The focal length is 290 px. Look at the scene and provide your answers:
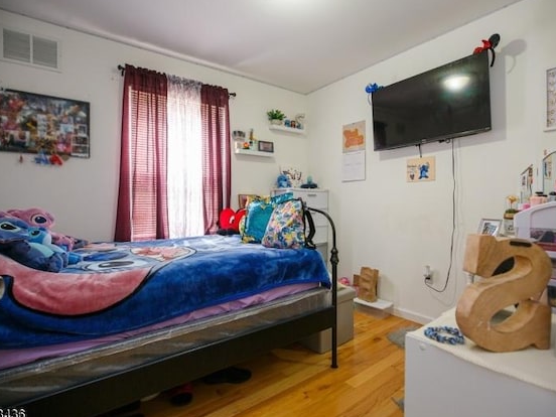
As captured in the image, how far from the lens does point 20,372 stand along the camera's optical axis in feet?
3.52

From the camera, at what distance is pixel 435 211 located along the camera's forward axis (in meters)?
2.51

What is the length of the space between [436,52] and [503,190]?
52.3 inches

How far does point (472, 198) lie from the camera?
89.2 inches

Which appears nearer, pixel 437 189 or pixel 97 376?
pixel 97 376

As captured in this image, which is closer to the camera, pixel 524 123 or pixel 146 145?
pixel 524 123

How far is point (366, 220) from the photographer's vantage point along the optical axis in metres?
3.15

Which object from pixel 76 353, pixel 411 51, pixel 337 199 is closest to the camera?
pixel 76 353

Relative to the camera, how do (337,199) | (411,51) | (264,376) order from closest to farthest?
(264,376), (411,51), (337,199)

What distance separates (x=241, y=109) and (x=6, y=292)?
2.80 metres

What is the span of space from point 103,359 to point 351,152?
9.41 feet

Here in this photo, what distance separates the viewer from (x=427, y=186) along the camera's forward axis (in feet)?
8.44

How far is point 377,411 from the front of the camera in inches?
59.1

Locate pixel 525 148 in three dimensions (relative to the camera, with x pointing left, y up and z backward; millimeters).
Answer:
(-1759, 426, -1982)

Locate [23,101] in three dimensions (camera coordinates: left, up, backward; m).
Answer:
(1.96, 0.83, -2.37)

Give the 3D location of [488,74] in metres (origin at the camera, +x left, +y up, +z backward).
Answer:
(-1.55, 0.99, -2.07)

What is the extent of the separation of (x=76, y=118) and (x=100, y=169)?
452 mm

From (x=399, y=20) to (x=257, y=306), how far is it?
2.39 m

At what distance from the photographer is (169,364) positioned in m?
1.34

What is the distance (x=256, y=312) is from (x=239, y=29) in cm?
225

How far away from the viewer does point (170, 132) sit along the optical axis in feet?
9.70

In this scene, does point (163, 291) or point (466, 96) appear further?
point (466, 96)

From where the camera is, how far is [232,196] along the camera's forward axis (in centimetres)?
338
